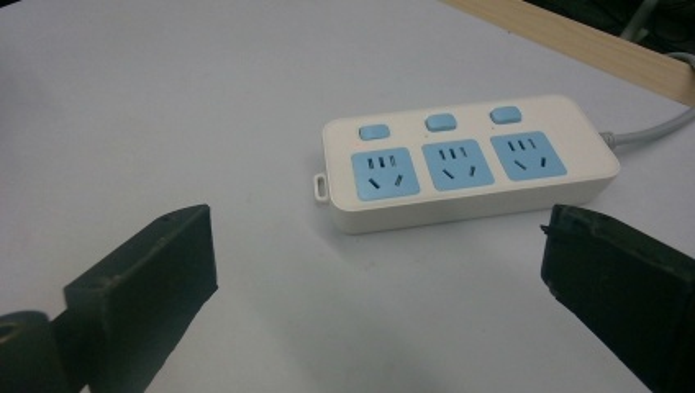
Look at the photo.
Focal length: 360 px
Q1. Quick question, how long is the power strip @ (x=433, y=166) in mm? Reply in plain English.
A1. Maybe 177 mm.

